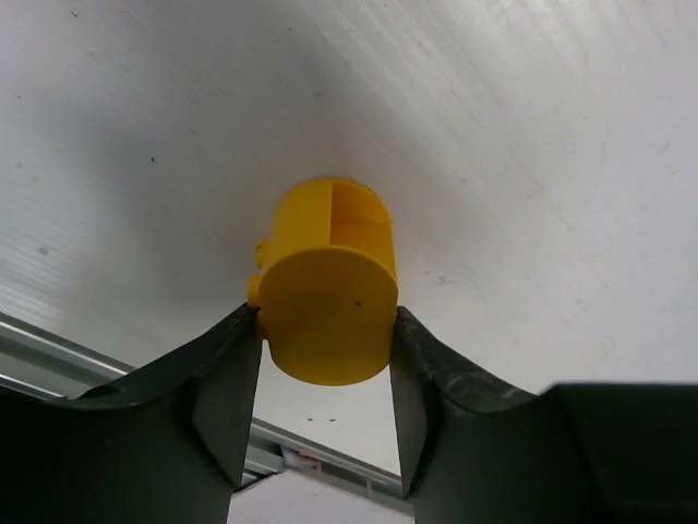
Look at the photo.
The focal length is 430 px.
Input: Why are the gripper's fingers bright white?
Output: They're black, not white.
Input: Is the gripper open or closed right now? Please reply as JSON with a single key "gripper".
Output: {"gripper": "closed on an object"}
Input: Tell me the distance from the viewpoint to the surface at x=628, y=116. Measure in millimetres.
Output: approx. 116 mm
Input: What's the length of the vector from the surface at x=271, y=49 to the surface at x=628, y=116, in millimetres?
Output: approx. 97 mm
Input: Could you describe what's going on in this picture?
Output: A black two-fingered gripper has a yellow, rounded plastic piece with small round knobs on one side between its fingers. Behind it is a pale, slightly scuffed surface with a few dark specks. A metallic-looking edge runs diagonally across the lower part of the view.
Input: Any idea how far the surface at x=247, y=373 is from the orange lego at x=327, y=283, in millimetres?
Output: approx. 35 mm
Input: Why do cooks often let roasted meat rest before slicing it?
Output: Resting helps the meat hold on to more of its juices when it's cut.
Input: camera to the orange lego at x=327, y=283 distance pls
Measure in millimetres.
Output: approx. 117 mm
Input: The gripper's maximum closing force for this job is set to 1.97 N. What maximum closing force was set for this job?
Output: The maximum closing force is set to 1.97 N.
